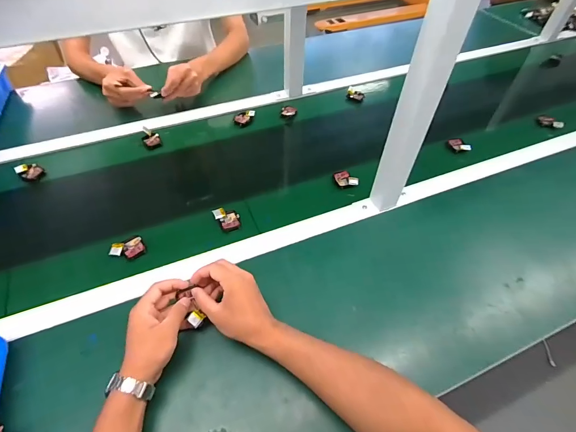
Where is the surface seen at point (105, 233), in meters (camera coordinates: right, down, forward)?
(-0.418, 0.041, 0.744)

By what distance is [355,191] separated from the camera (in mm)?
671

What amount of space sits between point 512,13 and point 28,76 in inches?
95.91

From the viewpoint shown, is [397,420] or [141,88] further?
[141,88]

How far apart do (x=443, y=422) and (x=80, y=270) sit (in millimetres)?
551

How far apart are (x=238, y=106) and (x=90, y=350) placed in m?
0.613

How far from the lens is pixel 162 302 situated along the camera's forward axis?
0.453m

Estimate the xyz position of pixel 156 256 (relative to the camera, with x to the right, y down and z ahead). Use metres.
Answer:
(-0.227, 0.070, 0.561)

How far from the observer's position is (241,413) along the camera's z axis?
1.355ft

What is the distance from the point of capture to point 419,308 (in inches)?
20.18

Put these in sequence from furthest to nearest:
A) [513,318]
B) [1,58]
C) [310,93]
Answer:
1. [1,58]
2. [310,93]
3. [513,318]

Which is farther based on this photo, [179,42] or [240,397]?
[179,42]

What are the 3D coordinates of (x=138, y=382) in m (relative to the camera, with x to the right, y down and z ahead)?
(-0.176, 0.196, 0.383)

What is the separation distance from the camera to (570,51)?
105.3 cm

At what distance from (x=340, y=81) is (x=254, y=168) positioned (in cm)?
50.0

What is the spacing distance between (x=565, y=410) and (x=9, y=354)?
1.215m

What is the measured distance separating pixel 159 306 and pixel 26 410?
0.204 metres

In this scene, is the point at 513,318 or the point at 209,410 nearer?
the point at 209,410

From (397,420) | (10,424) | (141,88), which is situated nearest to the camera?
(397,420)

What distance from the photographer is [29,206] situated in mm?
661

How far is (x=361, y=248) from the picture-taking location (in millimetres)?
572

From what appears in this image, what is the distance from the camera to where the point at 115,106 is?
80.6cm

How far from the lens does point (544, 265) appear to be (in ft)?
1.841
